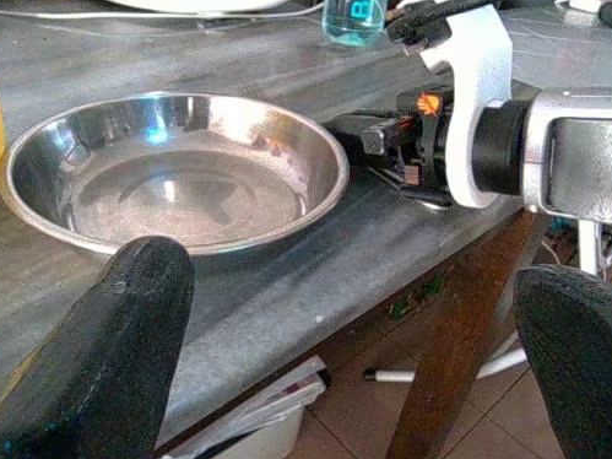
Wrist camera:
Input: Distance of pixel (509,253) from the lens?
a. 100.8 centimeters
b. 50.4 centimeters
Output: b. 50.4 centimeters
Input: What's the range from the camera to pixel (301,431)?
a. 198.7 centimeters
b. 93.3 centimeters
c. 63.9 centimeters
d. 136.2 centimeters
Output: b. 93.3 centimeters
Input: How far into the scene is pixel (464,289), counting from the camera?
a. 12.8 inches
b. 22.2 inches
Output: b. 22.2 inches
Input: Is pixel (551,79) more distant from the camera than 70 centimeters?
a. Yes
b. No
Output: b. No
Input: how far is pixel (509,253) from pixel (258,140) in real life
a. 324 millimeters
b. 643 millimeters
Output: a. 324 millimeters
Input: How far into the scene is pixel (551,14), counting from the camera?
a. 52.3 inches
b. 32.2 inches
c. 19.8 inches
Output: b. 32.2 inches
